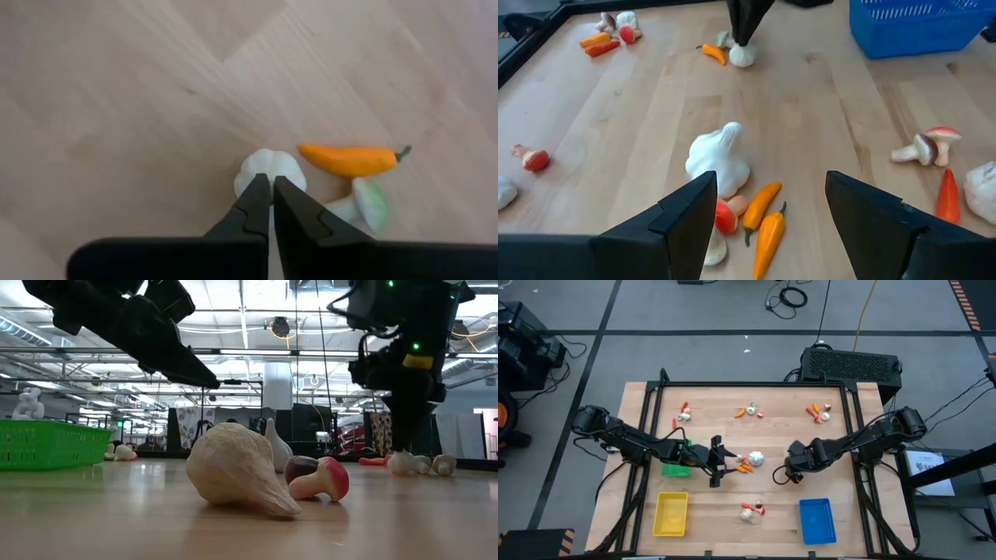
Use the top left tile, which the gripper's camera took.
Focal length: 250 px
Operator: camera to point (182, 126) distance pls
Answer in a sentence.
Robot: The estimated depth of point (182, 126) from the camera is 138 millimeters.
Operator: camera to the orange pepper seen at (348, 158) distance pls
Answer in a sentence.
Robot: The estimated depth of the orange pepper seen at (348, 158) from the camera is 138 millimeters.
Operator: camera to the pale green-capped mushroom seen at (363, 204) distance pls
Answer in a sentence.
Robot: The estimated depth of the pale green-capped mushroom seen at (363, 204) from the camera is 131 millimeters.
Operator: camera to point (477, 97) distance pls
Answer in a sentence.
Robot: The estimated depth of point (477, 97) from the camera is 153 millimeters.
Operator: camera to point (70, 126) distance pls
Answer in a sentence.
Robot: The estimated depth of point (70, 126) from the camera is 133 millimeters.
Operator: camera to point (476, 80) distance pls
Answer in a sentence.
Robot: The estimated depth of point (476, 80) from the camera is 152 millimeters.
